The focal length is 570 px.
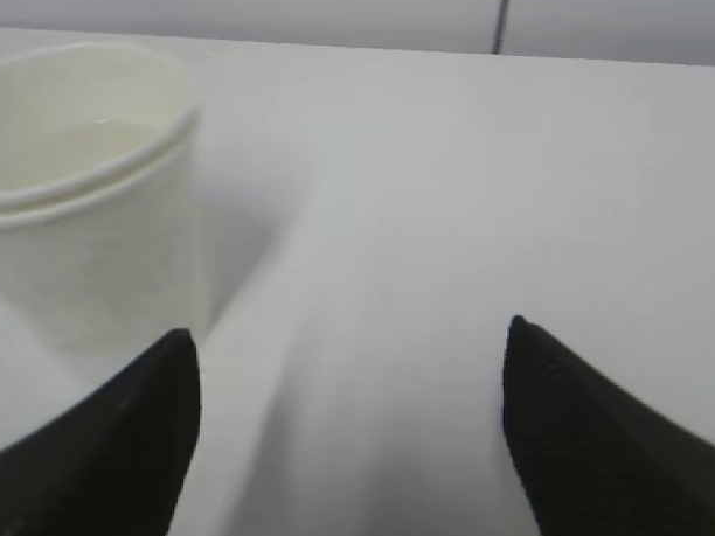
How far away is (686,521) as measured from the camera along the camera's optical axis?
0.206 feet

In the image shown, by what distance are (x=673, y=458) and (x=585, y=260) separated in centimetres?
15.4

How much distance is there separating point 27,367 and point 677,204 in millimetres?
255

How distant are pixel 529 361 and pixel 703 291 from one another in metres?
0.134

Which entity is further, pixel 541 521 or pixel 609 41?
pixel 609 41

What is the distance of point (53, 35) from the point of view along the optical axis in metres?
0.394

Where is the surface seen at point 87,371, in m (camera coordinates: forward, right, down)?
(0.197, -0.091, 0.035)

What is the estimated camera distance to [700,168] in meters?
0.253

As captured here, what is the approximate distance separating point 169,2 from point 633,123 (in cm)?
30.6

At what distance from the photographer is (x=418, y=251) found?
8.95 inches

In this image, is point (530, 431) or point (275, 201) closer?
point (530, 431)

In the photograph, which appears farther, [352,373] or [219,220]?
[219,220]

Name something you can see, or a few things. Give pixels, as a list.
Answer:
- cup (110,252)

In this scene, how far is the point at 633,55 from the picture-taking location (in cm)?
36.4

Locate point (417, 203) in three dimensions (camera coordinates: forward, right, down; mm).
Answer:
(248, 26, -28)

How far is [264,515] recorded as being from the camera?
16.1cm

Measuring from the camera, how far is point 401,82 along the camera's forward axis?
1.053ft

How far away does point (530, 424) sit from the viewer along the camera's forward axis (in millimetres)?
108
